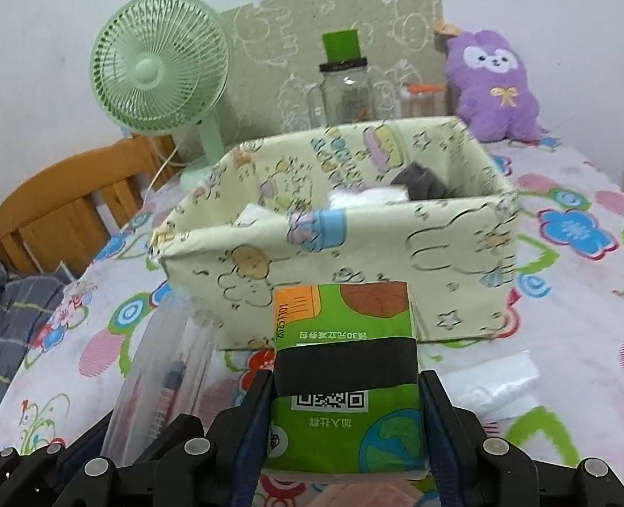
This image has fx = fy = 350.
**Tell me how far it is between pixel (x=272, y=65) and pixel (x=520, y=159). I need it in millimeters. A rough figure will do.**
Approx. 449 millimetres.

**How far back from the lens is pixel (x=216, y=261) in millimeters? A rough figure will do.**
Approx. 178 millimetres.

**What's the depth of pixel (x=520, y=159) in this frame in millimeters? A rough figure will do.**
Approx. 391 millimetres.

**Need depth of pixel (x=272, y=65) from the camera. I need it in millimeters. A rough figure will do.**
Approx. 576 millimetres.

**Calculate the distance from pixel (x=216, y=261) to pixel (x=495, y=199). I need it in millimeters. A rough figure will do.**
Approx. 139 millimetres.

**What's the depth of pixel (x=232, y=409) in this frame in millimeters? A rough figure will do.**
Approx. 90 millimetres.

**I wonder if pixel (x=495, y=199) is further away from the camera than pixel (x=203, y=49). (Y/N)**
N.

